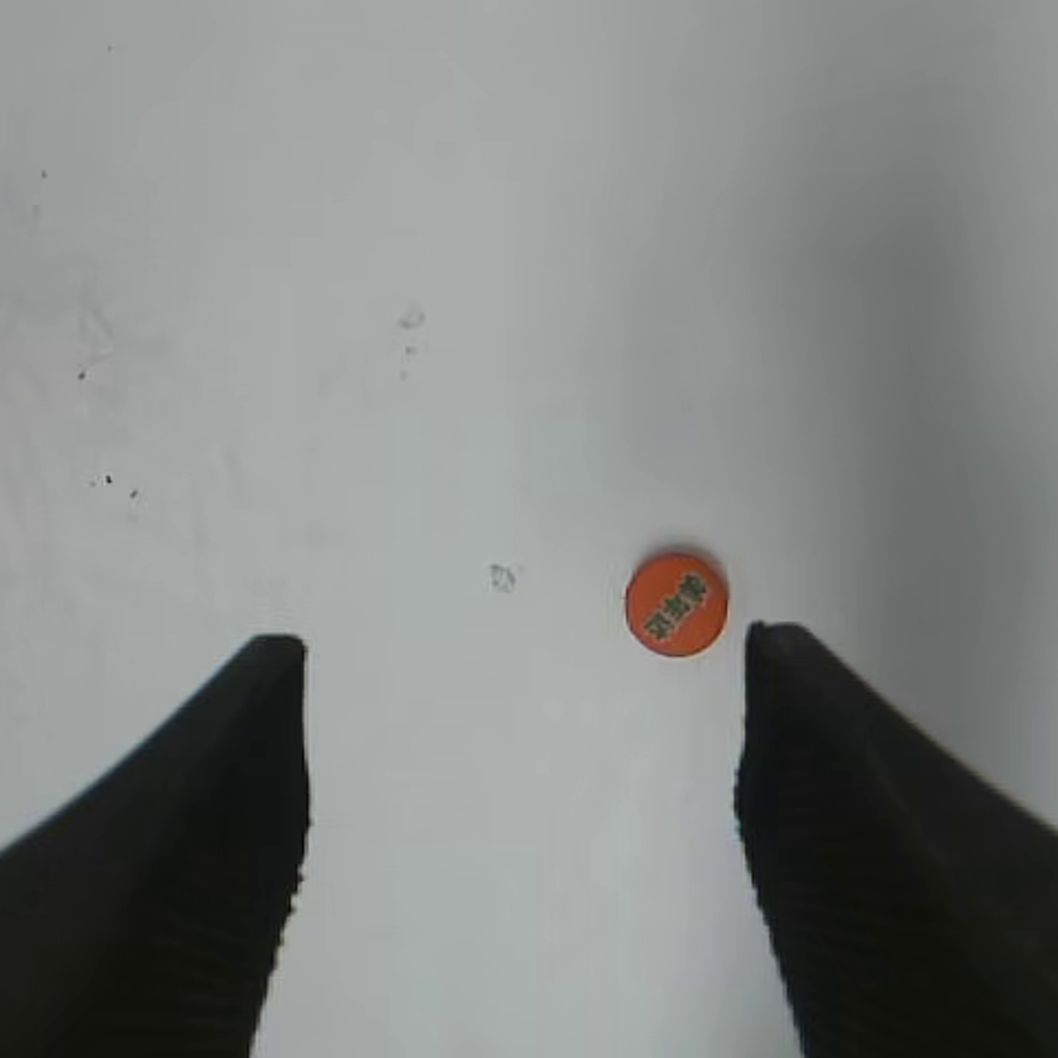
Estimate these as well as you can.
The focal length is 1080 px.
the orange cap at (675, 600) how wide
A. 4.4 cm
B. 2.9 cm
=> B
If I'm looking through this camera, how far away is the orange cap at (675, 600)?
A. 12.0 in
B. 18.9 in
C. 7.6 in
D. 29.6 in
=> A
